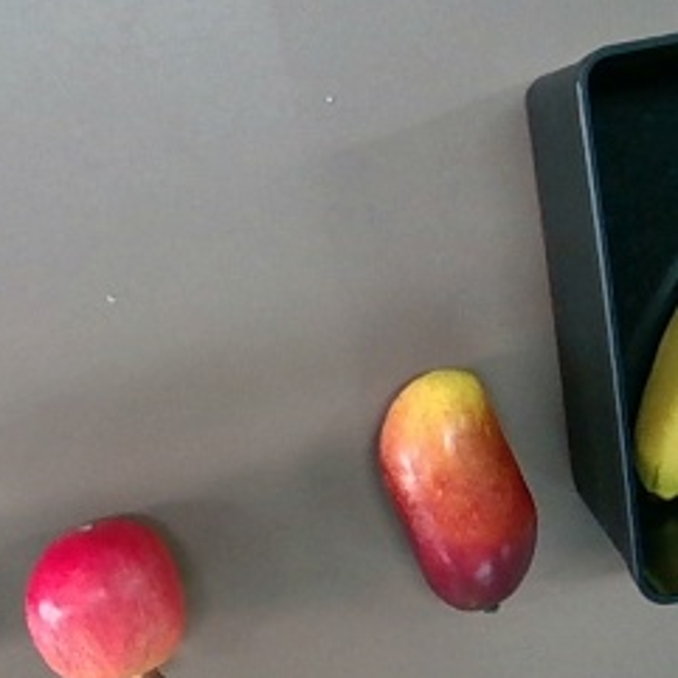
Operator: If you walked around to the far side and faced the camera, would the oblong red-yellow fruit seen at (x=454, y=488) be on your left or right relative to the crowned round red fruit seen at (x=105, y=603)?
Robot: Left.
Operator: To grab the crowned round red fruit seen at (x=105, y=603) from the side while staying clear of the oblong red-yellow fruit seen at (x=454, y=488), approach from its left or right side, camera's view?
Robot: Left.
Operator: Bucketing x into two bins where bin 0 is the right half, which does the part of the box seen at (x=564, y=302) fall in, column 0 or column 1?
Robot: Column 0.
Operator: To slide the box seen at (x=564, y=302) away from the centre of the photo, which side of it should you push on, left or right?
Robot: Left.
